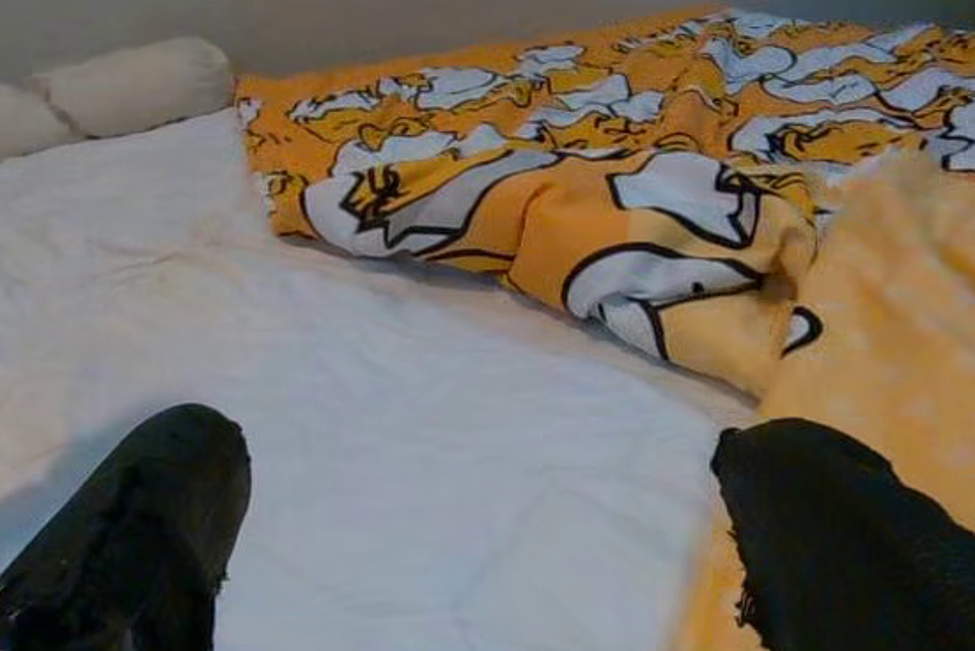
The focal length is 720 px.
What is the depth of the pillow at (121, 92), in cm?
105.0
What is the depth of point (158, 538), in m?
0.072
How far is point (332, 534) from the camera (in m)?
0.336
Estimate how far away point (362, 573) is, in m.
0.313
